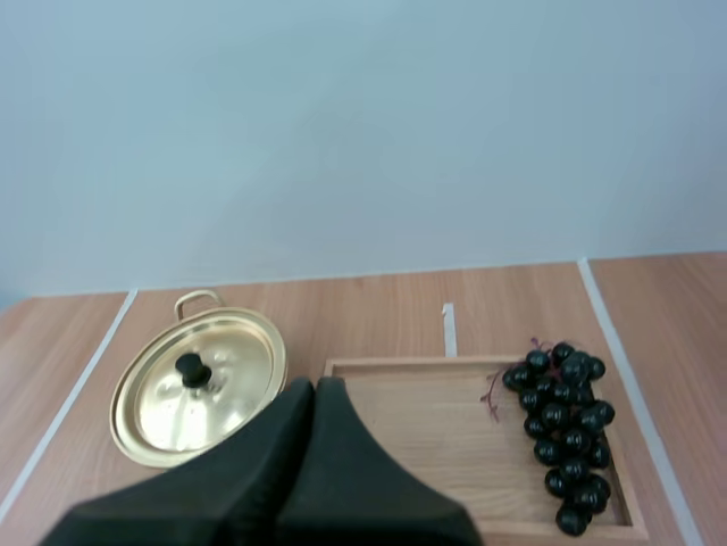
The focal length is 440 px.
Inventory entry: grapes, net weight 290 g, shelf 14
**Question:** what's the real distance the wooden tray near (432, 425) to the pot near (199, 394)
Report lengths in cm. Round it. Number only.
**Answer:** 22

**Question:** At what distance from the camera does the point at (44, 497) appear (cm)? Round it. Number only.
**Answer:** 44

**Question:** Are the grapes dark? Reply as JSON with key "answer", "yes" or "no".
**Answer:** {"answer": "yes"}

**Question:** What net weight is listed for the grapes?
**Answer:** 290 g

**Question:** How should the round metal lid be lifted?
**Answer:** Grip the knob and lift straight up.

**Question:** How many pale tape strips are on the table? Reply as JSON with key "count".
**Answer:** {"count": 3}

